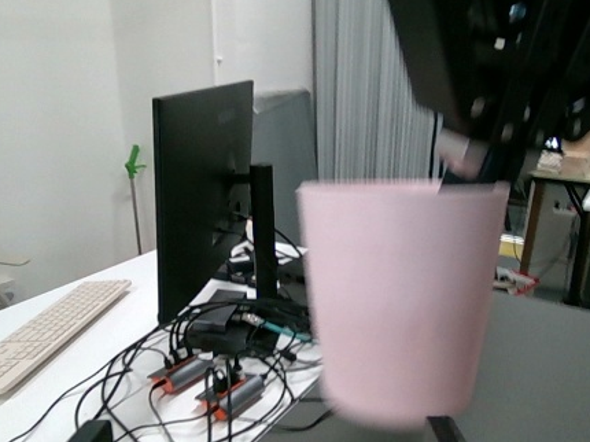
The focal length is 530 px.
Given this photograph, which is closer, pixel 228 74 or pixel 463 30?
pixel 463 30

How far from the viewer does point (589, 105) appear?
0.240 meters

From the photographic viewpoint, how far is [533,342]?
3.257ft

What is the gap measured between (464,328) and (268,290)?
0.818 metres

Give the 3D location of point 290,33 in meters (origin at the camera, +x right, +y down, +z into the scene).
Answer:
(-0.021, -0.854, 2.479)

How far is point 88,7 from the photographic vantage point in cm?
242.3

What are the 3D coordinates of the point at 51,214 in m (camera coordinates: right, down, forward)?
(-1.087, -0.025, 2.389)

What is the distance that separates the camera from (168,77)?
94.90 inches

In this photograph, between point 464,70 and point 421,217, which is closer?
point 421,217

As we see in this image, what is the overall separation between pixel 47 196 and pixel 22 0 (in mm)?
796

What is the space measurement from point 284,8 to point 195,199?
72.60 inches

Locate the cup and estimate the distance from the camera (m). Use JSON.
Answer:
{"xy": [399, 299], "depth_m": 0.209}

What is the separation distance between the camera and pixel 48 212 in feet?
7.795

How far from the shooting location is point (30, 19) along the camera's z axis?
2215 millimetres

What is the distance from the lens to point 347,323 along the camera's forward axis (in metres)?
0.221

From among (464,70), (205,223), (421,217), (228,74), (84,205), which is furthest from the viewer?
(84,205)

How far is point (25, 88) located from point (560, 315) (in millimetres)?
2150

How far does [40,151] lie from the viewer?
2315 mm
